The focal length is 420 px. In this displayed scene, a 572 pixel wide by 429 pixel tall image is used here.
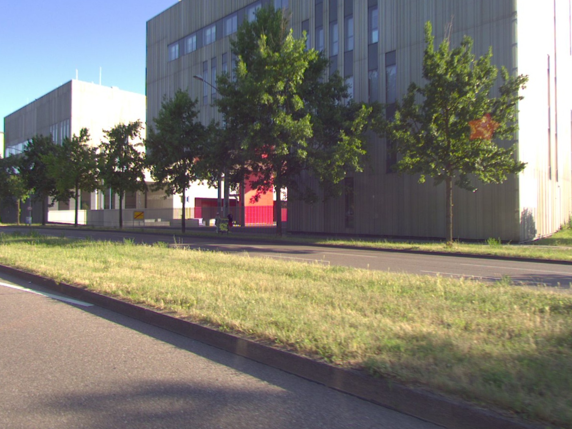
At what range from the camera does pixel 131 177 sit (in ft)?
123

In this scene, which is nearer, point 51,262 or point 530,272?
point 51,262

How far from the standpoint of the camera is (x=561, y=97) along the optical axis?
3204 cm

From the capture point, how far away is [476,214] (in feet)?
79.1

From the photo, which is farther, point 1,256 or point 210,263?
point 1,256

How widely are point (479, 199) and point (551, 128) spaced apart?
9.72m

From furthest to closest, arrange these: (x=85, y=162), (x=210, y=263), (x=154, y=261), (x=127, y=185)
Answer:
(x=85, y=162) → (x=127, y=185) → (x=154, y=261) → (x=210, y=263)

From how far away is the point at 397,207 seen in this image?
2729 cm

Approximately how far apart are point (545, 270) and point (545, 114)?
1966cm

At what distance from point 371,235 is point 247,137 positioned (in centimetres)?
1040

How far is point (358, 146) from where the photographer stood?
21.0 m

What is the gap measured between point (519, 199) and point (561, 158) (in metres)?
12.3

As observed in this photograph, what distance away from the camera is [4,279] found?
352 inches

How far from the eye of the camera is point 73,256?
12.2 meters

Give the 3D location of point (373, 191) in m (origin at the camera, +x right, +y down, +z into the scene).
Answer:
(5.85, -1.53, 28.41)

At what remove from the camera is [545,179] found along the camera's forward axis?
27.4 metres

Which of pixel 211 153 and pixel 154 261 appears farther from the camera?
pixel 211 153

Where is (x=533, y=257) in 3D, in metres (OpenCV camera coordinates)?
(8.72, 1.47, 15.28)

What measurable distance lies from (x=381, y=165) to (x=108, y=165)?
948 inches

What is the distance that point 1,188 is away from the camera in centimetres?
6192

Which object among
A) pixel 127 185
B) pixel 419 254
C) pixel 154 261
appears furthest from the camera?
pixel 127 185

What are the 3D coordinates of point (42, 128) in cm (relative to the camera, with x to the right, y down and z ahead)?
(-4209, -1439, 7096)

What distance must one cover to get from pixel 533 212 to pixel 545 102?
8011 mm
